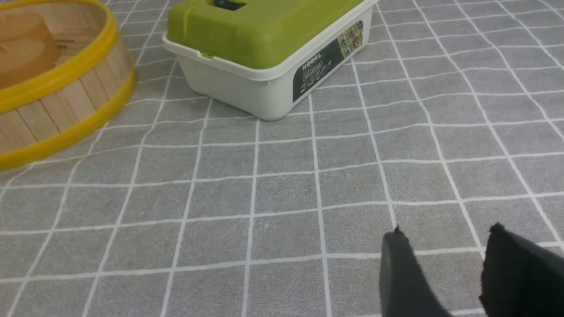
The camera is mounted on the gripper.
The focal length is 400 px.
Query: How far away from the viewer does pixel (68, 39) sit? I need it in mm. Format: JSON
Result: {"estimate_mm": 452}
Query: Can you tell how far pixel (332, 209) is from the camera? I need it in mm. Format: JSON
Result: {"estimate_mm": 279}
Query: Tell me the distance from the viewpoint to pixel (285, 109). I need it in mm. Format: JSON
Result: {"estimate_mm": 363}
